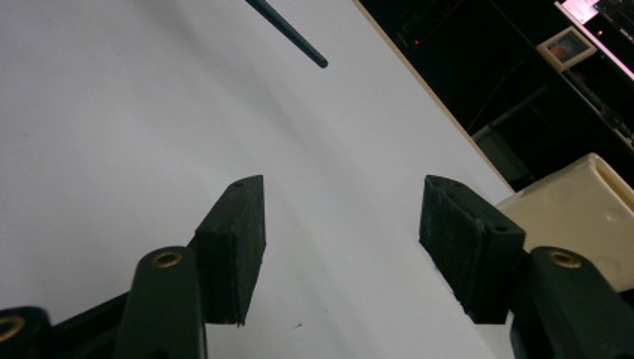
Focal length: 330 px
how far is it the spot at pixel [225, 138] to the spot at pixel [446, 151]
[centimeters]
Close to 27.8cm.
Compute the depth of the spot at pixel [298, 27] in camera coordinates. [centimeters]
Depth: 34.5cm.
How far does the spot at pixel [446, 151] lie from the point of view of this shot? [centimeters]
About 38.1cm.
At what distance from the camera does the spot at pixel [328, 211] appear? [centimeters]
I'd say 21.2cm.
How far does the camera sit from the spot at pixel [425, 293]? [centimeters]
Its depth is about 22.0cm.
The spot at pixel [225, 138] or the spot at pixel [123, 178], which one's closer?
The spot at pixel [123, 178] is nearer.
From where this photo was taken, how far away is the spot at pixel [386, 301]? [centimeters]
Estimated at 19.7cm.
